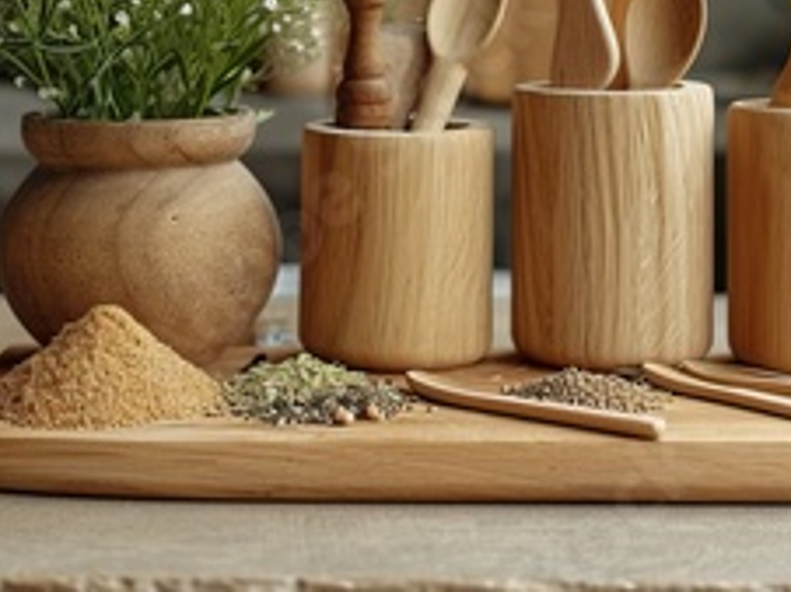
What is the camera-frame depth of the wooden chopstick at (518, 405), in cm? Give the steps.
Edge pixels: (405, 382), (662, 431)
True span across the line of sight ~ 13.0 cm
Span in the image = sqrt((662 - 405)**2 + (431 - 382)**2) = 262 px
Focal length ~ 1840 px
Distance = focal length * true span / span in the image = 1840 * 13.0 / 262 = 91.3 cm
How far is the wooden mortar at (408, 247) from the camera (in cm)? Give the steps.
Edge pixels: (393, 129), (393, 372)
True span across the line of sight ~ 13.1 cm
Span in the image = 372 - 129 = 243 px
Distance = focal length * true span / span in the image = 1840 * 13.1 / 243 = 99.2 cm
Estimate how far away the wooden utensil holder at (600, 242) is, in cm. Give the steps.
Edge pixels: (611, 89), (611, 369)
True span across the line of sight ~ 15.1 cm
Span in the image = 369 - 89 = 280 px
Distance = focal length * true span / span in the image = 1840 * 15.1 / 280 = 99.2 cm
